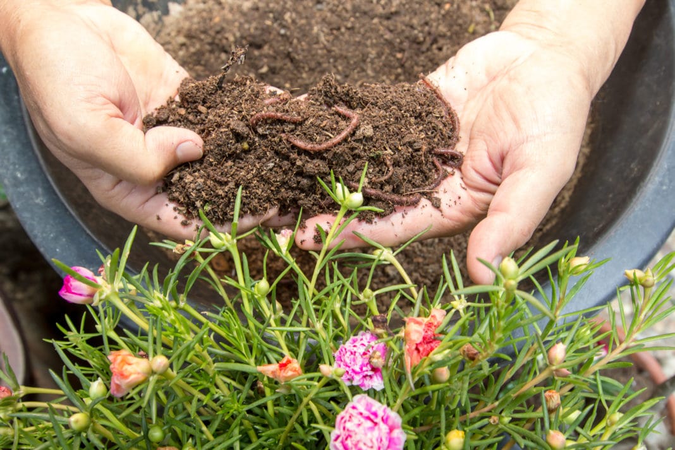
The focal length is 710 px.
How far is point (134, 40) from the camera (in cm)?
44.7
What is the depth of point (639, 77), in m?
0.428
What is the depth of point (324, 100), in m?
0.409
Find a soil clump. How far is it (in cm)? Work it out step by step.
Pixel: (308, 146)
Edges: (146, 124), (454, 140)
Span in pixels = sqrt((454 - 146)^2 + (140 - 124)^2) = 308 px
Actual span: about 17.0 cm
Distance from the camera = focal length * actual span / span in pixels = 710 * 17.0 / 308 = 39.2 cm
